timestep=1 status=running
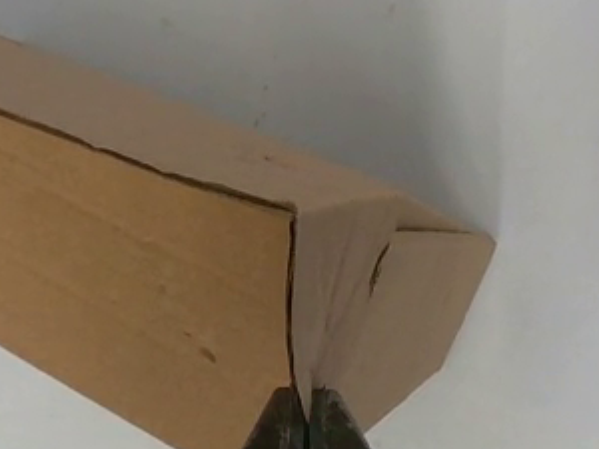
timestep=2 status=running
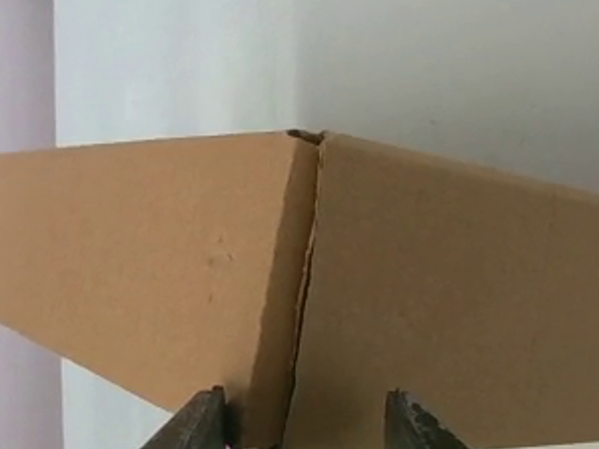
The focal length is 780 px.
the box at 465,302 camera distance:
6.7 inches
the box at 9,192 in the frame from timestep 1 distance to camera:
7.0 inches
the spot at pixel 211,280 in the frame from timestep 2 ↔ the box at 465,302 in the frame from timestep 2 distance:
2.2 inches
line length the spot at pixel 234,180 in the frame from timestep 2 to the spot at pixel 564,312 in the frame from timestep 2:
3.4 inches
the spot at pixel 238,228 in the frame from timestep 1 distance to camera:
5.9 inches
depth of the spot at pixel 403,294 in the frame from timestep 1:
8.6 inches
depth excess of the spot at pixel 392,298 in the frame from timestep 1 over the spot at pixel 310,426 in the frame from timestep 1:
3.5 inches
